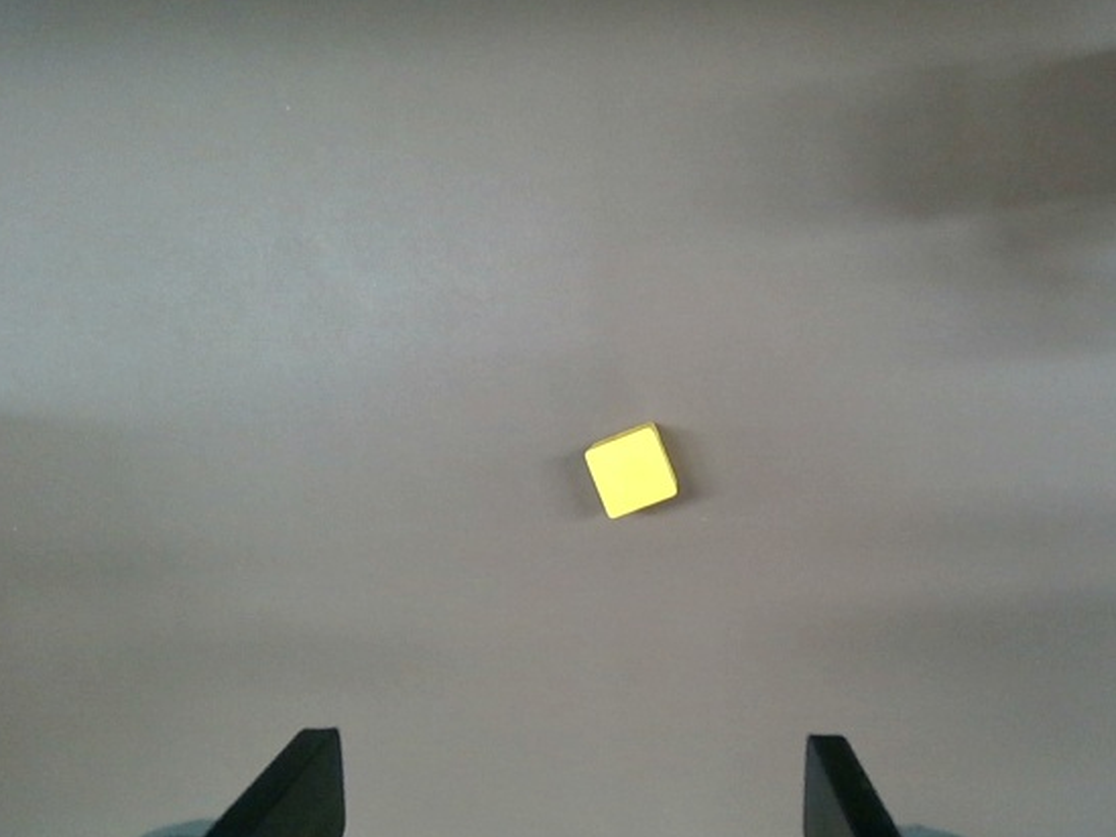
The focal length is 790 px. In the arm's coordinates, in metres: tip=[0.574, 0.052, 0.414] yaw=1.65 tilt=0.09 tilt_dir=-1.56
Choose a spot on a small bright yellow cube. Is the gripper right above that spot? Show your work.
Small bright yellow cube: at (631, 466)
Spot straight below the gripper: (660, 496)
Offset right in the picture ≈ -0.019 m
Offset up in the picture ≈ 0.021 m
Picture right, in the arm's axes = (cos(yaw), sin(yaw)) = (cos(1.65), sin(1.65)) = (-0.079, 0.997)
Picture up, in the arm's axes = (-sin(yaw), cos(yaw)) = (-0.997, -0.079)
Move = offset right · picture right + offset up · picture up = -0.019 · (-0.079, 0.997) + 0.021 · (-0.997, -0.079) = (-0.019, -0.021) m
Goal = tip + move = (0.574, 0.052) + (-0.019, -0.021) = (0.555, 0.031) m
Length of the move = √((-0.019)² + (-0.021)²) = 0.028 m
Lined up (within 0.02 m)? 0.028 ≥ 0.02, so no
